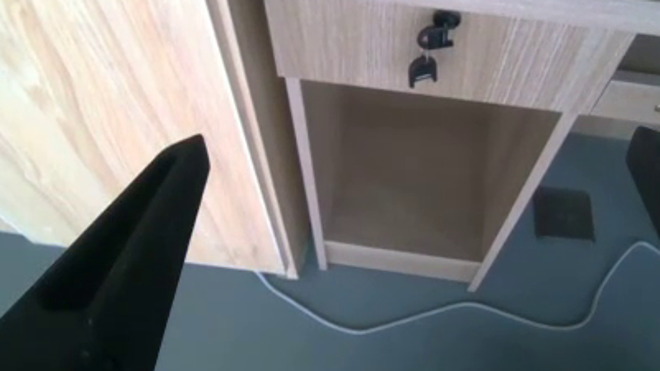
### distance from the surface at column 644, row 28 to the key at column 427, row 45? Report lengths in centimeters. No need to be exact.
Looks like 16 centimeters.

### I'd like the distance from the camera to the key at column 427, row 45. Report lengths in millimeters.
Estimated at 411 millimeters.

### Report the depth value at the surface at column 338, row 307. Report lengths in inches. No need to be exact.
Looks like 37 inches.

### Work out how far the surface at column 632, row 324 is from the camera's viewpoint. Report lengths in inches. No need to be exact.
I'd say 36 inches.

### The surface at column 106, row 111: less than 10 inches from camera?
no

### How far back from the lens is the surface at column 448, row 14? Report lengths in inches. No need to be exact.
It's roughly 16 inches from the lens.

